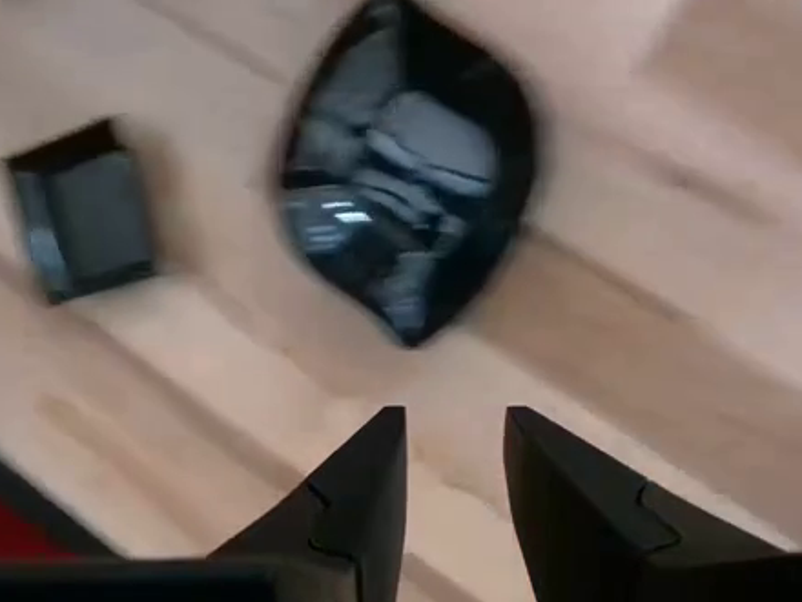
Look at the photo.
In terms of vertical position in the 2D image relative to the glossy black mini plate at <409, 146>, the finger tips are further down.
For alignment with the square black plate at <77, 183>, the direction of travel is left.
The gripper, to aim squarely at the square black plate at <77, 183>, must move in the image up.
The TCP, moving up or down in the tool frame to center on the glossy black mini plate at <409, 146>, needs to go 4.4 centimeters up.
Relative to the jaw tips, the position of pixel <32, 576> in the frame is lower.
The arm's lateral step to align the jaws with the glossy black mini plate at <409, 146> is 1.0 centimeters to the left.
